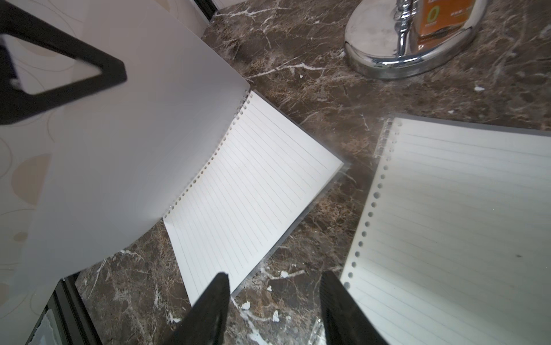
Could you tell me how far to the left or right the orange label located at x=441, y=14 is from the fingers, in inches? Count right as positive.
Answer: +6.3
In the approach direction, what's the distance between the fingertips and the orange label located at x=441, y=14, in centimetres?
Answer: 16.7
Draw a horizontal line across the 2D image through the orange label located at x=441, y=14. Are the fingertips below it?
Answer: yes
